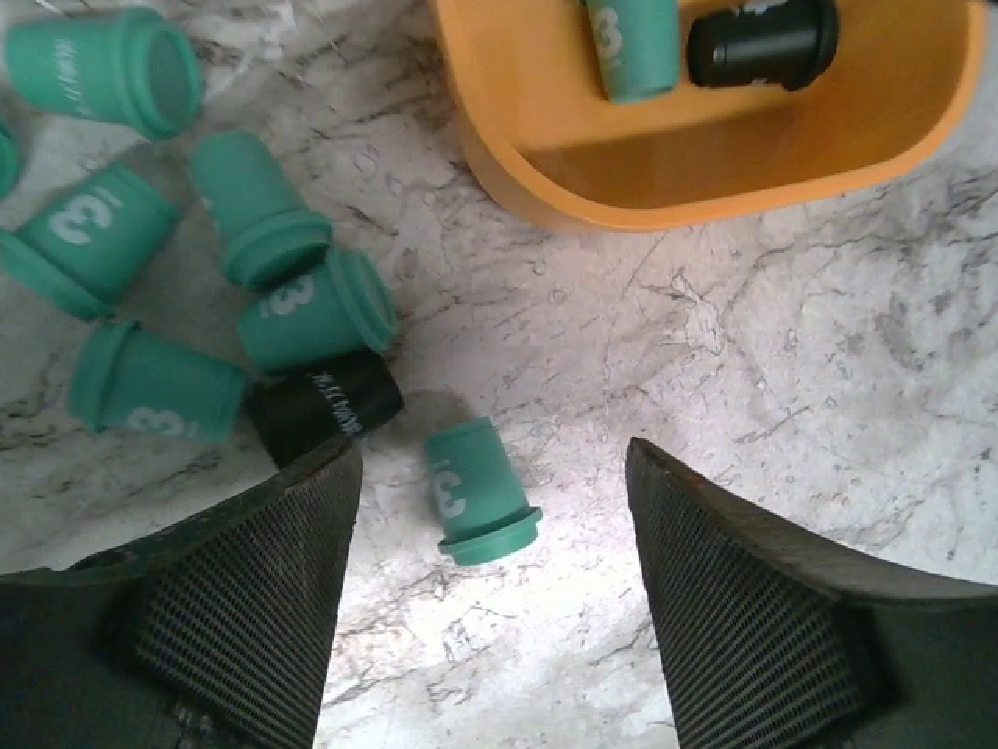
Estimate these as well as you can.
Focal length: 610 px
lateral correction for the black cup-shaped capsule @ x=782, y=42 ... right
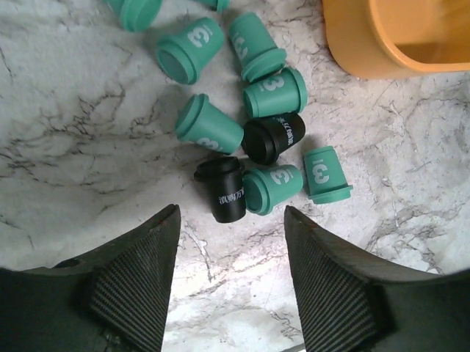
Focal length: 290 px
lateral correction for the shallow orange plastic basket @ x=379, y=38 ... right
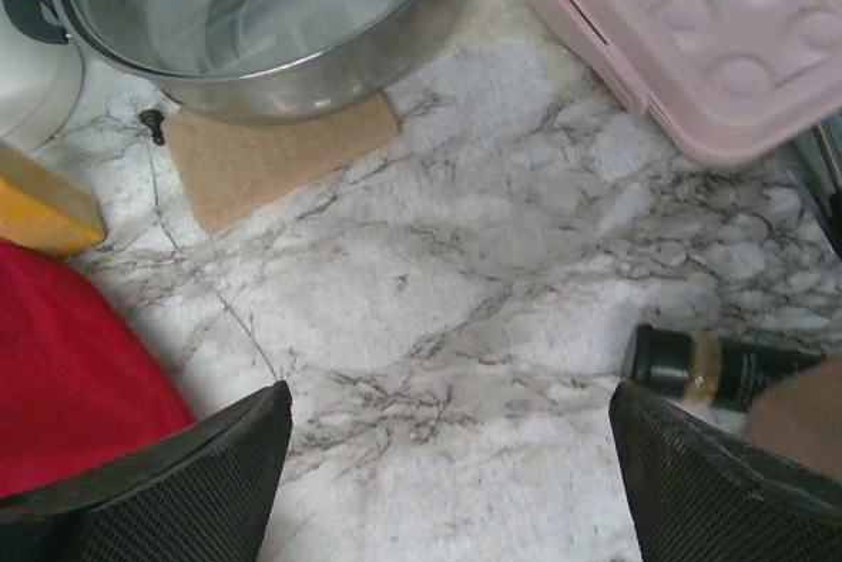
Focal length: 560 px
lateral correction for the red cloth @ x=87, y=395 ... left
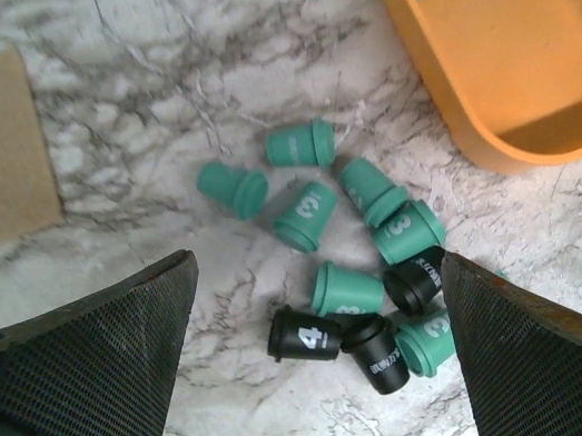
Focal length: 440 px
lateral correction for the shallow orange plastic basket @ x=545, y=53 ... right
